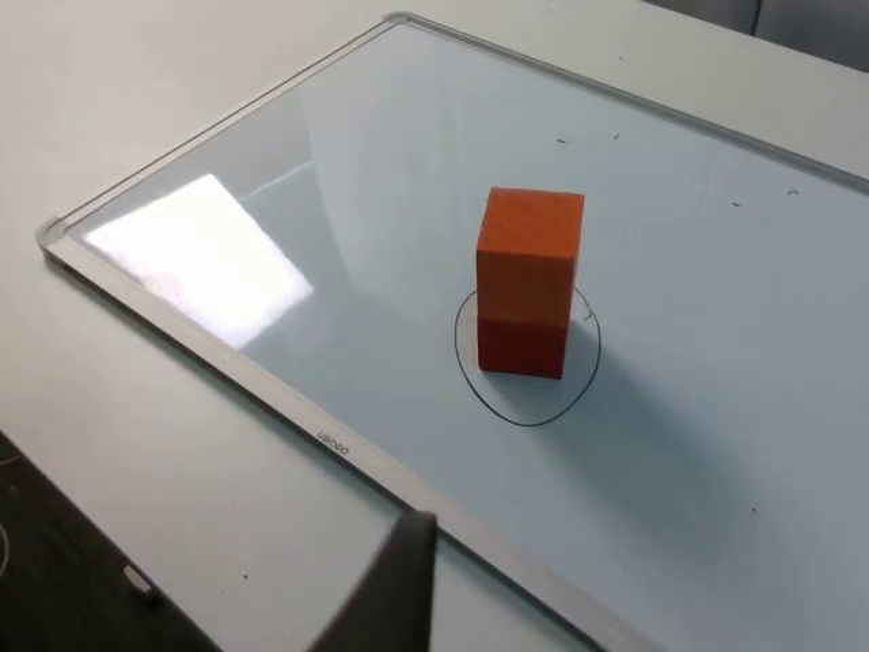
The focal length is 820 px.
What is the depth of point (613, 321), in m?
0.508
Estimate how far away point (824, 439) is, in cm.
44.7
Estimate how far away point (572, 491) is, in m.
0.434
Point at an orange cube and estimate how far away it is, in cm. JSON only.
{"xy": [532, 227], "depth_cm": 41.7}
